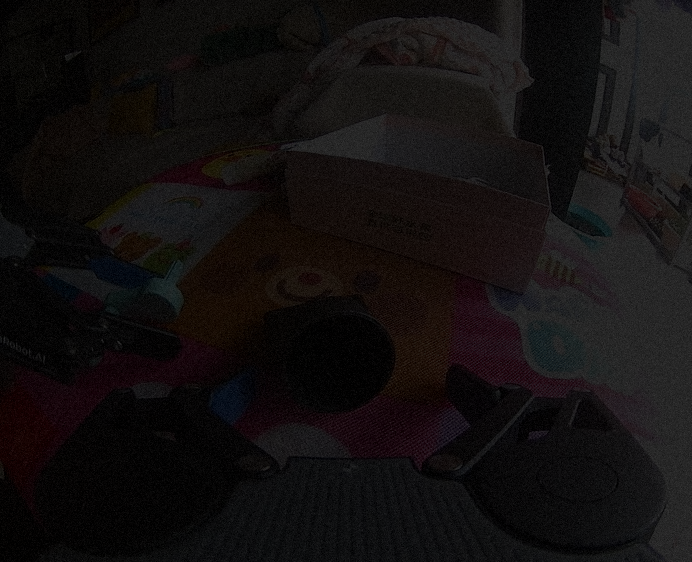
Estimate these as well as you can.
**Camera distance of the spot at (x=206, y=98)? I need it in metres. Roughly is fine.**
1.11 m

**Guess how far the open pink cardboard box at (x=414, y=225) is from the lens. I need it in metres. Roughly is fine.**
0.21 m

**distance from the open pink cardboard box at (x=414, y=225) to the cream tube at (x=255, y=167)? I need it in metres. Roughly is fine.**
0.21 m

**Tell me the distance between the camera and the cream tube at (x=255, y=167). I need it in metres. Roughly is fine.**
0.32 m

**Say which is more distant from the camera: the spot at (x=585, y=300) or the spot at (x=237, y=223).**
the spot at (x=237, y=223)

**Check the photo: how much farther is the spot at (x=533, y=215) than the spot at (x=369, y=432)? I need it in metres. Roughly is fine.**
0.03 m

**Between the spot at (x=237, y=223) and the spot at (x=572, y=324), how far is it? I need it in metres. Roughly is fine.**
0.28 m

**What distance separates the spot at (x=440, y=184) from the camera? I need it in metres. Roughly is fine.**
0.19 m

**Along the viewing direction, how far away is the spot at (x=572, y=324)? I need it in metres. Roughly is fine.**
0.18 m

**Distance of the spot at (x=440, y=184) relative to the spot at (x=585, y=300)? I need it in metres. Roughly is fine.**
0.14 m

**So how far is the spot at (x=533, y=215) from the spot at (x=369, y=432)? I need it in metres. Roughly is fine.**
0.15 m

